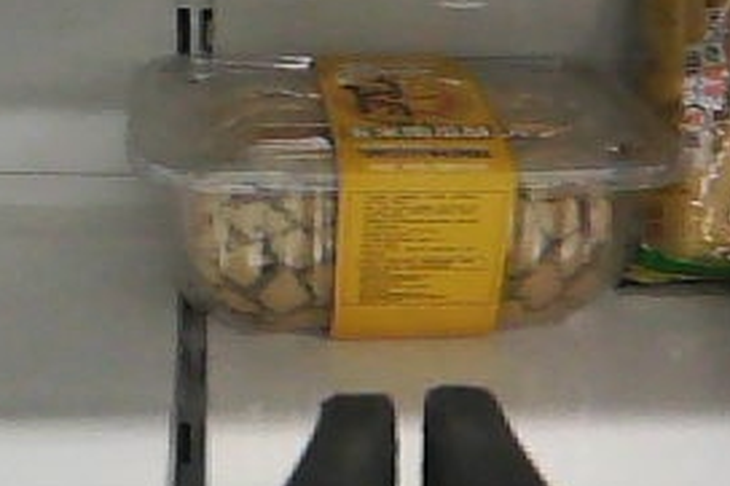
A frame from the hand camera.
Q: Width across the yellow label located at column 422, row 149, please.
A: It's about 2.8 inches across.
Q: Can you tell how far the yellow label located at column 422, row 149 is from the camera?
A: It's about 21.7 inches away.
